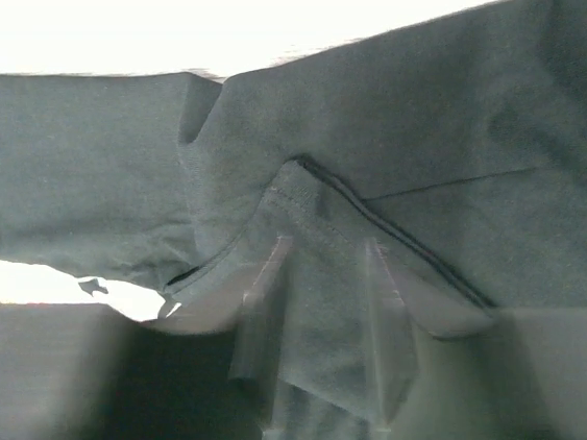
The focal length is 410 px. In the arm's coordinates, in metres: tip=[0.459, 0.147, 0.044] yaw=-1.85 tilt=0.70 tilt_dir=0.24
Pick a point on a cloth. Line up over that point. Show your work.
Cloth: pixel (489, 140)
Where the gripper would land: (339, 235)
Offset right in the image: about 0.051 m
Offset up in the image: about 0.040 m
Image right, in the arm's axes = (cos(yaw), sin(yaw)) = (cos(-1.85), sin(-1.85)) = (-0.276, -0.961)
Image up, in the arm's axes = (-sin(yaw), cos(yaw)) = (0.961, -0.276)
Move = offset right * image right + offset up * image up = 0.051 * (-0.276, -0.961) + 0.040 * (0.961, -0.276) = (0.024, -0.060) m
Target = tip + move = (0.459, 0.147) + (0.024, -0.060) = (0.483, 0.087) m
Distance to move = sqrt(0.024^2 + (-0.060)^2) = 0.065 m
Lined up already (within 0.02 m)? 0.065 >= 0.02, so no
